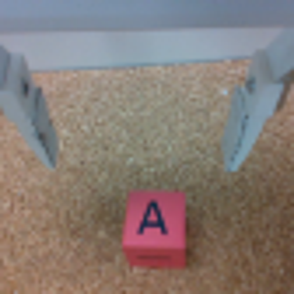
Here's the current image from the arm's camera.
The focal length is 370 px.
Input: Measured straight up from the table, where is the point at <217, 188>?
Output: 0.0 centimetres.
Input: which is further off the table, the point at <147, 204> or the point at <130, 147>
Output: The point at <147, 204>.
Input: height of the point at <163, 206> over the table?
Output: 3.5 centimetres.
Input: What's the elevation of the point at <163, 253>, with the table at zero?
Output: 2.5 centimetres.
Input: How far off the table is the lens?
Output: 22.7 centimetres.
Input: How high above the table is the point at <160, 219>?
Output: 3.5 centimetres.
